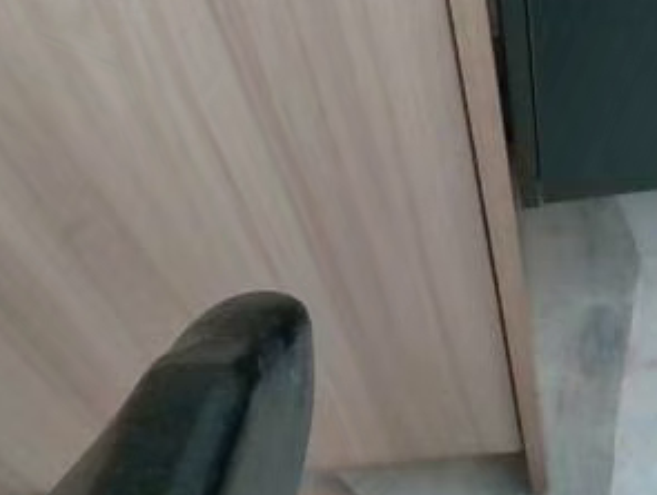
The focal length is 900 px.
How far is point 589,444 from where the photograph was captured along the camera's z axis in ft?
2.787

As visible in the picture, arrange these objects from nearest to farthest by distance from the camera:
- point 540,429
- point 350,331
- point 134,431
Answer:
point 134,431 → point 350,331 → point 540,429

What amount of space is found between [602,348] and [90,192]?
1.903 feet

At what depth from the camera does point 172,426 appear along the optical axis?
69mm

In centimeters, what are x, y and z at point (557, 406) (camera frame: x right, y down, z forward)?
(22.8, 15.9, 88.2)

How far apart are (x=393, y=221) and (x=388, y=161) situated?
5.1 centimetres

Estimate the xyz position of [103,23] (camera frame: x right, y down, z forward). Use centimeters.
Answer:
(-10.3, -10.3, 43.0)

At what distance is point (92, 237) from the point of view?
21.78 inches

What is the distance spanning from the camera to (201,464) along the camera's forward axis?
0.066 meters

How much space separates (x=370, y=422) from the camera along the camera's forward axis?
2.421 ft

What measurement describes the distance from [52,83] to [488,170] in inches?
9.00

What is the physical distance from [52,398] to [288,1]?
422 millimetres

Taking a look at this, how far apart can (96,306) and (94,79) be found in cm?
20.1

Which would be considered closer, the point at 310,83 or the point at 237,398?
the point at 237,398

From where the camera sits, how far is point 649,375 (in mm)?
876

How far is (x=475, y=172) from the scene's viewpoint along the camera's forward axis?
50.1 centimetres

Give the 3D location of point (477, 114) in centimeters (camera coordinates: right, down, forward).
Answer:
(7.7, -6.7, 46.3)

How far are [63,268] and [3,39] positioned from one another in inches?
7.01

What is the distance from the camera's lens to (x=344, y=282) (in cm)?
58.4

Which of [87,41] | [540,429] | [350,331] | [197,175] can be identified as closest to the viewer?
[87,41]

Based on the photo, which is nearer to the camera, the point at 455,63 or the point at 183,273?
the point at 455,63

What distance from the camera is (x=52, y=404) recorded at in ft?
2.360
